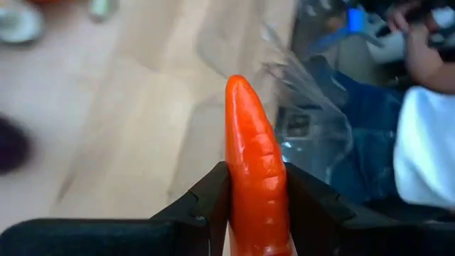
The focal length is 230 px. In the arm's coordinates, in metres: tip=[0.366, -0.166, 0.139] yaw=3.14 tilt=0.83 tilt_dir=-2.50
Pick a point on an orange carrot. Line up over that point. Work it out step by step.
Orange carrot: pixel (257, 171)
Spot straight below the gripper: (137, 162)
Error right in the image ≈ -0.017 m (measured parallel to the ground, though from here the point appears right of the landing spot)
Error up in the image ≈ 0.002 m
Image right, in the arm's axes = (cos(yaw), sin(yaw)) = (cos(3.14), sin(3.14)) = (-1.000, 0.002)
Image up, in the arm's axes = (-sin(yaw), cos(yaw)) = (-0.002, -1.000)
Move = error right × image right + error up × image up = -0.017 × (-1.000, 0.002) + 0.002 × (-0.002, -1.000) = (0.017, -0.002) m
Target = tip + move = (0.366, -0.166) + (0.017, -0.002) = (0.383, -0.168) m
Distance to move = √(0.017² + (-0.002)²) = 0.017 m
Lined up before moving (within 0.02 m)? 0.017 < 0.02, so yes
